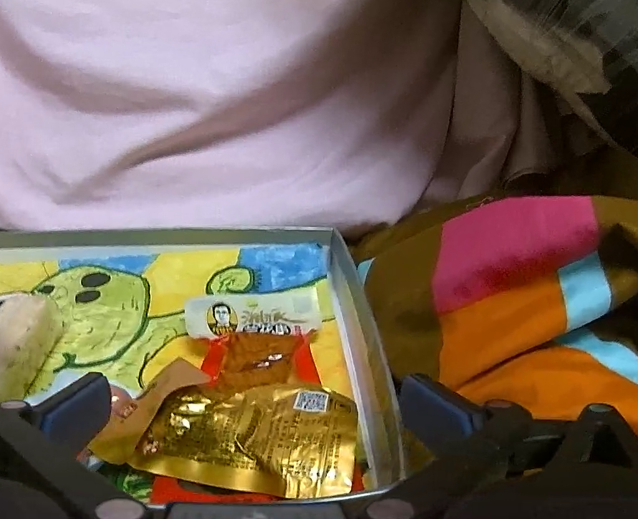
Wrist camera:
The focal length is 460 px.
Measure how far the point at (237, 342) and the point at (146, 476) are from each other.
A) 97 mm
B) 460 mm
C) 44 mm
D) 211 mm
-> A) 97 mm
Measure how far the point at (477, 458) and the point at (261, 113) are from each other.
A) 199 mm
B) 362 mm
-> B) 362 mm
Measure how far the point at (509, 510) and the point at (339, 15) are from each other.
A) 412 mm
B) 191 mm
C) 280 mm
-> A) 412 mm
Is the point at (237, 342) at a shallower depth than the point at (477, 458)?
A) No
B) Yes
-> A) No
Which of the point at (339, 15) and the point at (146, 476) is at the front, depth-wise?
A) the point at (146, 476)
B) the point at (339, 15)
-> A) the point at (146, 476)
